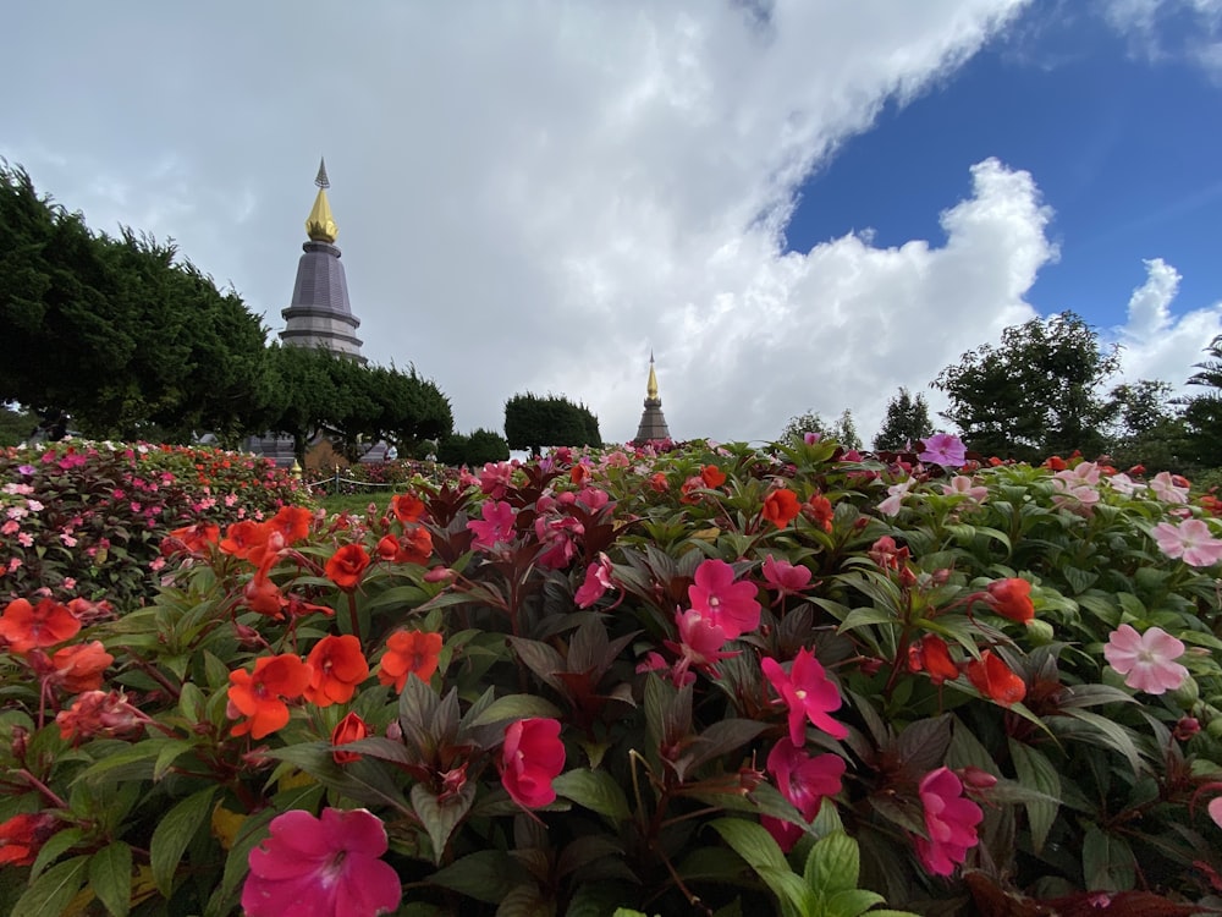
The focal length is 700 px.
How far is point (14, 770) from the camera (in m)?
0.42
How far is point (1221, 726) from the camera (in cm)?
49.2
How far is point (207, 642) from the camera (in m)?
0.53
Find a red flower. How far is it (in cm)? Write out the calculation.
Position in the image: (946, 822)
Edges: (946, 768), (946, 874)
Apparent size = 874 − 768 = 106 px
Physical size ≈ 5.7 cm
Depth = focal length × physical size / apparent size = 700 × 5.7 / 106 = 37.6 cm
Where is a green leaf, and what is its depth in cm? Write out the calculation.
Position in the image: (1039, 783)
Edges: (1028, 746), (1042, 849)
Apparent size = √((1042 − 1028)² + (849 − 746)²) = 104 px
Physical size ≈ 6.7 cm
Depth = focal length × physical size / apparent size = 700 × 6.7 / 104 = 45.1 cm
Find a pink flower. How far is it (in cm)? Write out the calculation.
Position in the image: (801, 786)
Edges: (781, 849), (810, 756)
Apparent size = √((810 − 781)² + (849 − 756)²) = 97 px
Physical size ≈ 5.5 cm
Depth = focal length × physical size / apparent size = 700 × 5.5 / 97 = 39.7 cm
